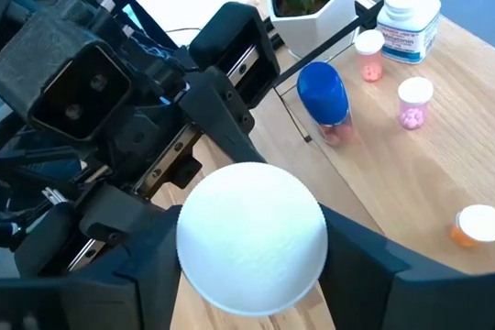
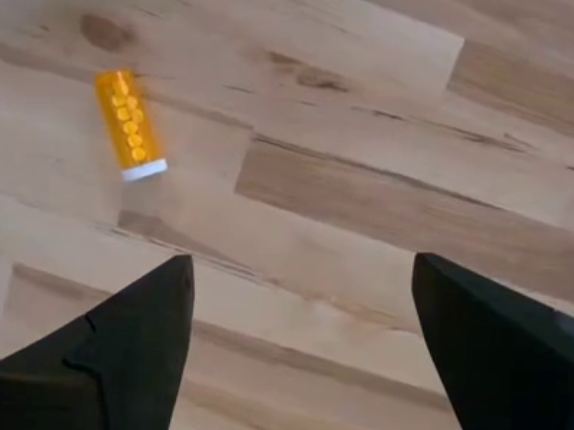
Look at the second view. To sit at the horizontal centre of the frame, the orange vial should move right.
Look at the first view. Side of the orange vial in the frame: right.
